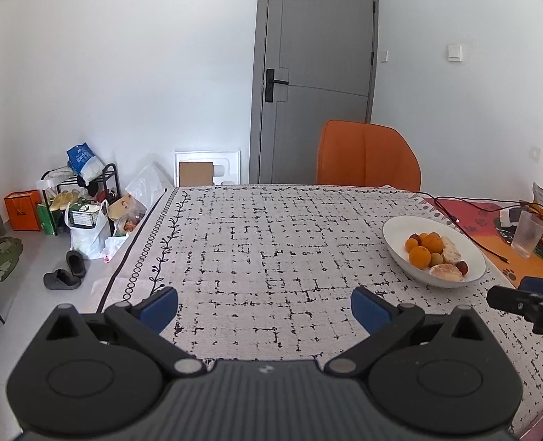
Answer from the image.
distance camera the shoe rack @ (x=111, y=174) 1.613 meters.
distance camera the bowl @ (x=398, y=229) 0.449 meters.
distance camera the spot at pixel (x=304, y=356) 0.244 meters.
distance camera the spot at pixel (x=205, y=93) 1.574 meters.
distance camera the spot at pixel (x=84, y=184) 1.516 meters.
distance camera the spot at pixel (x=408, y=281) 0.355 meters.
